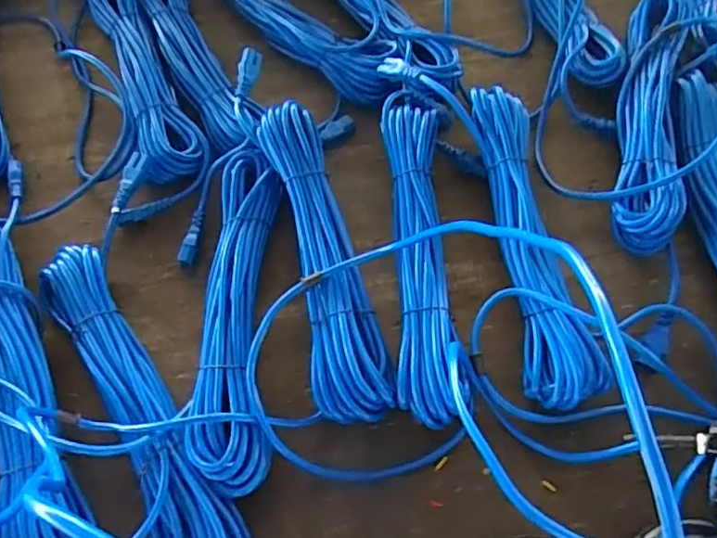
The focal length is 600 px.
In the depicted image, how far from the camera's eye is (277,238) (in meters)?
0.665

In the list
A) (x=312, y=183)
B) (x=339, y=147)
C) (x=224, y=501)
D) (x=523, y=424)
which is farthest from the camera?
(x=339, y=147)

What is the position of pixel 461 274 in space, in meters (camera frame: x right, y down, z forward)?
(0.111, 0.006, 0.661)

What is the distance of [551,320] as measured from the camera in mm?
576

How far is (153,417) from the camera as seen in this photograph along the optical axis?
53.3 cm

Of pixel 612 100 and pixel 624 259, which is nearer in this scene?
pixel 624 259

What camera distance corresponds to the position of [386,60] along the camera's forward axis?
71.9cm

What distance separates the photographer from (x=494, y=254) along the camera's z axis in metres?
0.659

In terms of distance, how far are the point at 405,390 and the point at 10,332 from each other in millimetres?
383

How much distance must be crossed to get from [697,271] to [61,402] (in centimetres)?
66.1

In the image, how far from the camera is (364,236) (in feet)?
2.172

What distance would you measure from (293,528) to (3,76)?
698 mm

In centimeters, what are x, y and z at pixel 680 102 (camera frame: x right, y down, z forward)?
(36.7, -19.1, 71.0)

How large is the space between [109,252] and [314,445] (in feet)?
1.020

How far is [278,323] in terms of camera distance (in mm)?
612

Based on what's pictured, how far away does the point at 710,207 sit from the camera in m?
0.652

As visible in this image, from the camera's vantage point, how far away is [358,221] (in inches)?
26.44

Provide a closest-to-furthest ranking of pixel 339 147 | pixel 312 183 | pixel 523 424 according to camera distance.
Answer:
pixel 523 424 < pixel 312 183 < pixel 339 147

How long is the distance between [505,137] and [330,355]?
1.015ft

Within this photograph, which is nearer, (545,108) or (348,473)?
(348,473)

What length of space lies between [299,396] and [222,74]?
16.30 inches

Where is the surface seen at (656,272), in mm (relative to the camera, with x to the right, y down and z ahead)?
(313, 3, 653)

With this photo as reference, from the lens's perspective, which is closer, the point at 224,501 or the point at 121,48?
the point at 224,501
